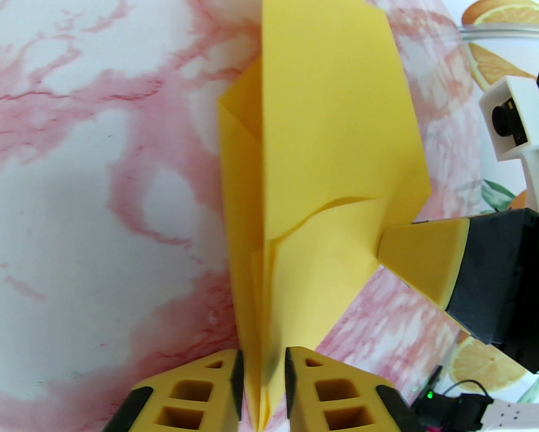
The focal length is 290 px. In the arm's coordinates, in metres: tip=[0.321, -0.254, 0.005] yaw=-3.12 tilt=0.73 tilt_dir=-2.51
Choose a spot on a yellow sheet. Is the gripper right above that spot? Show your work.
Yellow sheet: at (322, 158)
Where the gripper would land: (246, 349)
Gap right in the image ≈ 0.028 m
Gap up in the image ≈ 0.065 m
Image right, in the arm's axes = (cos(yaw), sin(yaw)) = (cos(-3.12), sin(-3.12)) = (-1.000, -0.022)
Image up, in the arm's axes = (-sin(yaw), cos(yaw)) = (0.022, -1.000)
Move = gap right * image right + gap up * image up = 0.028 * (-1.000, -0.022) + 0.065 * (0.022, -1.000) = (-0.027, -0.066) m
Target = tip + move = (0.321, -0.254) + (-0.027, -0.066) = (0.294, -0.320) m
Distance to move = sqrt((-0.027)^2 + (-0.066)^2) = 0.071 m
Lined up (within 0.02 m)? 0.071 >= 0.02, so no
